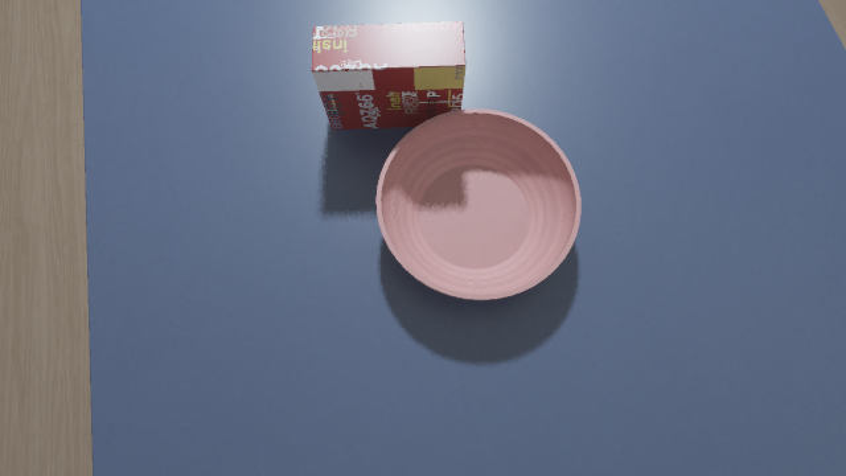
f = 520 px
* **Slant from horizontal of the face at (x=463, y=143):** 43 degrees
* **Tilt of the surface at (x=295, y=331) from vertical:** 90 degrees
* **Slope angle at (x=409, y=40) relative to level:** 0 degrees
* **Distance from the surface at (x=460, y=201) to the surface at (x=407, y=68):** 13.5 centimeters
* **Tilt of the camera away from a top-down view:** 18 degrees
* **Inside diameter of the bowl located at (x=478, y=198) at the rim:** 17.0 centimeters
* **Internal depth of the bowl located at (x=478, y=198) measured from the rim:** 4.3 centimeters
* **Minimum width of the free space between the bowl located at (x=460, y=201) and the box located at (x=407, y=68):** 0.9 centimeters
